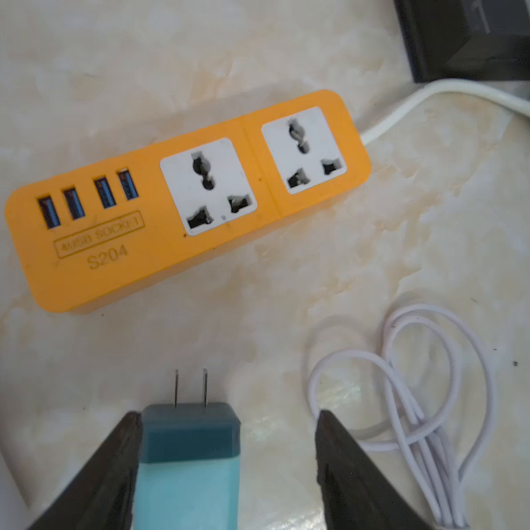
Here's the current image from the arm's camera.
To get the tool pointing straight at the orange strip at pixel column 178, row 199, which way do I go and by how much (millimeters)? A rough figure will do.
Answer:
22 left, then 54 up
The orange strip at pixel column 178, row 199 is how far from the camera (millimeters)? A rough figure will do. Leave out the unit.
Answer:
122
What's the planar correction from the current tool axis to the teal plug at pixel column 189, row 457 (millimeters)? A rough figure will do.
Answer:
16 left, then 23 down
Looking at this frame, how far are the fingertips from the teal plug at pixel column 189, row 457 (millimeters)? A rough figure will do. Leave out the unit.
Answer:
28
